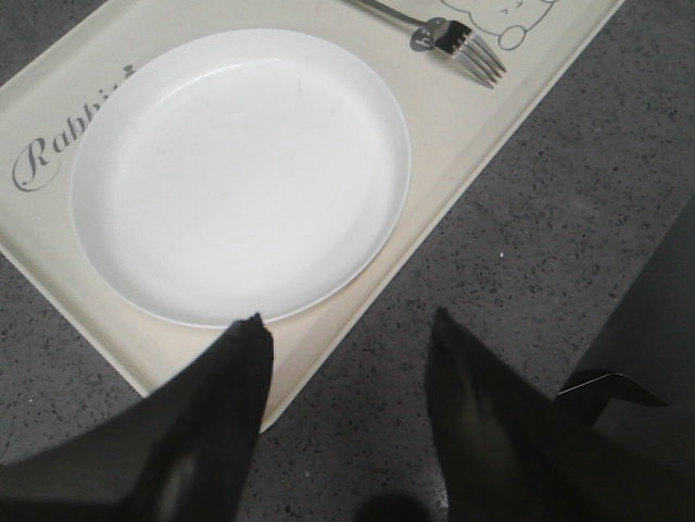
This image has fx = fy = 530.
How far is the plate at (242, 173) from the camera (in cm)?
28.5
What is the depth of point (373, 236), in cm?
27.8
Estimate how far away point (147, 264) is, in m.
0.29
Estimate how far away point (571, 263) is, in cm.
27.2
